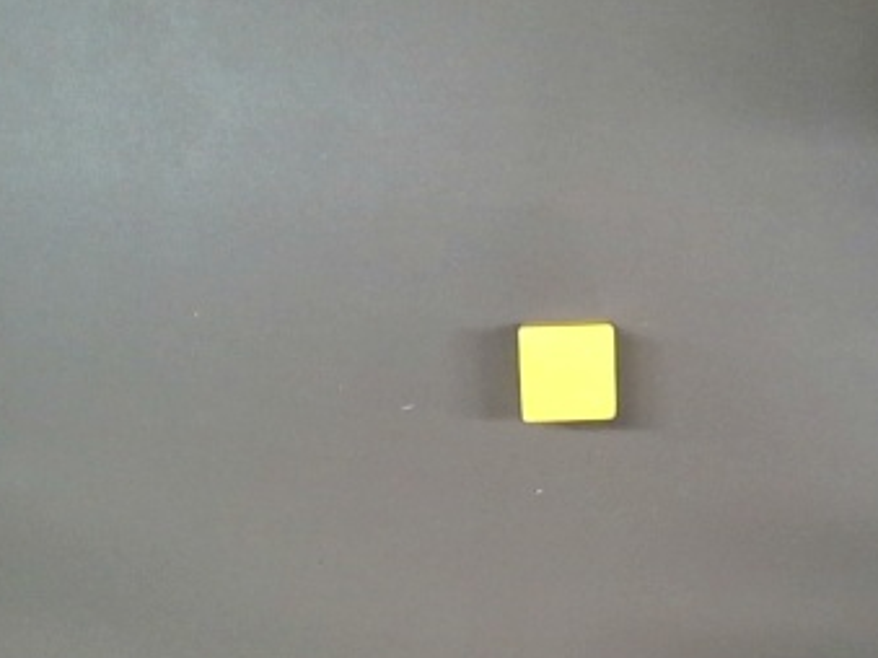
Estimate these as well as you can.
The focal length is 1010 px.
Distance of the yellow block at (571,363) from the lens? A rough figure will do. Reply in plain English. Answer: The camera is separated from the yellow block at (571,363) by 52cm.
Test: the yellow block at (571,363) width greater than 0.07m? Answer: no
